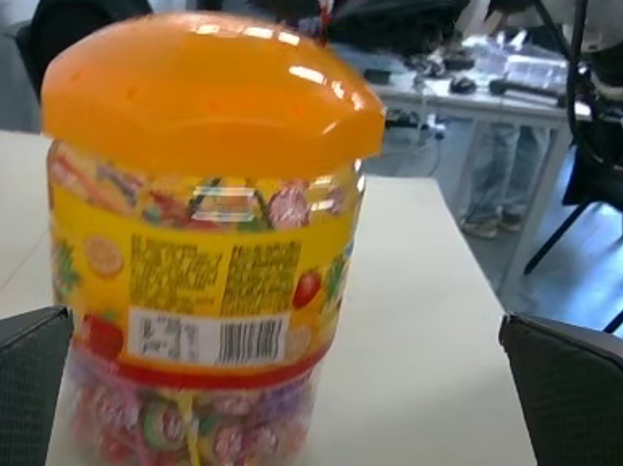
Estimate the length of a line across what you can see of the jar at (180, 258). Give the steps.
Actual span ≈ 12.5 cm
Edge pixels: (52, 258), (351, 258)
Span in the image = 351 - 52 = 299 px
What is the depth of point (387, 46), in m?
0.340
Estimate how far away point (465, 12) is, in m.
0.334
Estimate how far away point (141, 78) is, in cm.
22.4
